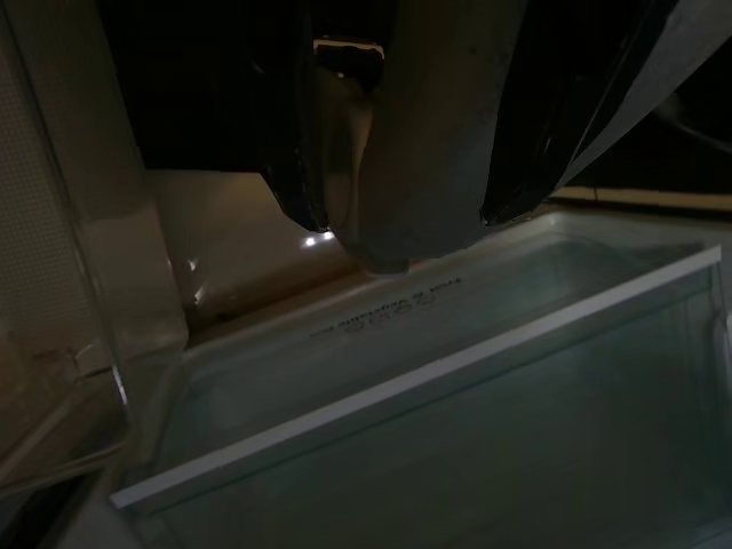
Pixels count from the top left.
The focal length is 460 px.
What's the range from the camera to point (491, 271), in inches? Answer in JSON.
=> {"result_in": 18.6}
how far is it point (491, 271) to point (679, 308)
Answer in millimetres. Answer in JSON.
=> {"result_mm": 176}
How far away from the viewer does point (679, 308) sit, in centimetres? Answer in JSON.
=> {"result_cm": 33.2}
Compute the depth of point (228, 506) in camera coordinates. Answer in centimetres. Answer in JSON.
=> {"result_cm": 31.2}
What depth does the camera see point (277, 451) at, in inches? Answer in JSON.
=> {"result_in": 11.8}
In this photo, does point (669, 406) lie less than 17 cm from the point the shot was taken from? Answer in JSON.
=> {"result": false}
